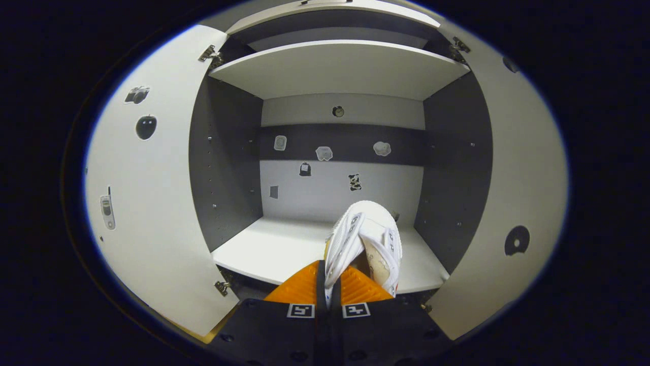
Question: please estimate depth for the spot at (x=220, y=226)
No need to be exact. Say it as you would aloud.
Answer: three hundred four millimetres

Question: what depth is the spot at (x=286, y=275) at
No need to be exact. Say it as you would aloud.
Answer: two hundred forty-two millimetres

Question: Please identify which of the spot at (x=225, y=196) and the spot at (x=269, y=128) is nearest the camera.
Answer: the spot at (x=225, y=196)

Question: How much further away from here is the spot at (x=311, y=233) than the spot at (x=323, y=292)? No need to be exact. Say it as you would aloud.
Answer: three hundred twenty-three millimetres

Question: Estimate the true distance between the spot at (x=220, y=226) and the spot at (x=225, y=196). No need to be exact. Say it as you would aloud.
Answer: eighty-one millimetres

